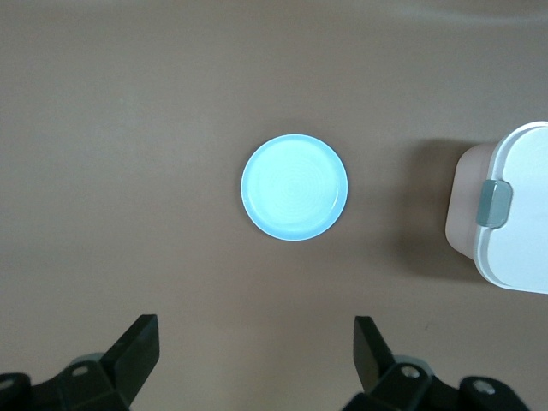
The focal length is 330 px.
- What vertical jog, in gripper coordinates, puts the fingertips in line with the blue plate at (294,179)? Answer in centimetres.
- 7.7cm up
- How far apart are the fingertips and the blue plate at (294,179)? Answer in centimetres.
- 44.4cm
